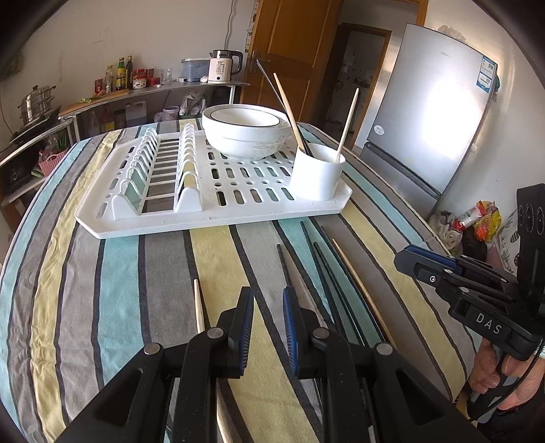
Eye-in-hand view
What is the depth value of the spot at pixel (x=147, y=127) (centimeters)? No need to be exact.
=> around 41 cm
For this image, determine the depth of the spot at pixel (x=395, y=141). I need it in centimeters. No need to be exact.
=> around 80 cm
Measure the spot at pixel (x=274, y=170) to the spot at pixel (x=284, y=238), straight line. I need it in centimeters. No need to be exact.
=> around 15 cm
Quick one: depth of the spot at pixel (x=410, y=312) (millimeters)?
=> around 195 mm
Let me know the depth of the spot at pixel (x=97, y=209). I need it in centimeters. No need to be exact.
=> around 20 cm
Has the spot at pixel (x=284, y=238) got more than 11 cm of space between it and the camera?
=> yes
